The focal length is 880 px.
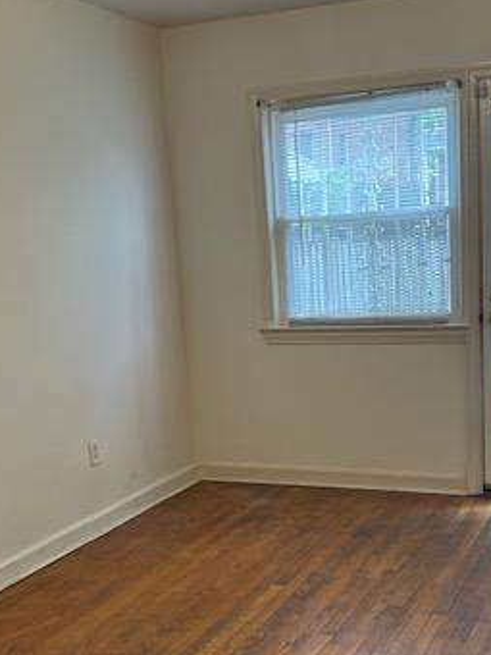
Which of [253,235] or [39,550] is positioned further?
[253,235]

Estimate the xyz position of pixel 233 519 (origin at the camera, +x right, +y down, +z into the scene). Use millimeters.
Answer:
(-60, 970, 4433)

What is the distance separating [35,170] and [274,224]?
137 cm

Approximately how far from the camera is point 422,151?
451cm

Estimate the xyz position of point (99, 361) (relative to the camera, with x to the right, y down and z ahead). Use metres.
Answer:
(-0.71, 0.17, 4.45)

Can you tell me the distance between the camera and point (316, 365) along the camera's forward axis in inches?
192

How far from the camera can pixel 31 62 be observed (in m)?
4.08

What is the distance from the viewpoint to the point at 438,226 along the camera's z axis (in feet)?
14.8

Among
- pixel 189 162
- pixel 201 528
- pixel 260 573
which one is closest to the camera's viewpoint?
pixel 260 573

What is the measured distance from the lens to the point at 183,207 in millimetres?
5123

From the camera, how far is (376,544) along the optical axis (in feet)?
12.8

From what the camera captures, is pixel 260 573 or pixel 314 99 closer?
pixel 260 573

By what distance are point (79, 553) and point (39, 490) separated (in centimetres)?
36

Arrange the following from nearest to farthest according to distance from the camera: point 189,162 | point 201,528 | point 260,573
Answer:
point 260,573 → point 201,528 → point 189,162

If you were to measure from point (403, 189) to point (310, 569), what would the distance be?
6.61 feet

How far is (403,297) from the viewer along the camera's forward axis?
4.63m

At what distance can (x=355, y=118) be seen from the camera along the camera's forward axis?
15.3 ft

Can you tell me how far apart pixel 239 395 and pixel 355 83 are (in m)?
1.80

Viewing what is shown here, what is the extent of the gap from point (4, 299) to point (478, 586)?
228cm

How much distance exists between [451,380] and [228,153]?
68.1 inches

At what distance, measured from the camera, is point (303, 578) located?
140 inches

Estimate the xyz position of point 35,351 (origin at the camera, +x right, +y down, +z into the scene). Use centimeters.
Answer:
(-92, 11, 402)

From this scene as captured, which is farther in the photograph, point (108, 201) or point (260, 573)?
point (108, 201)
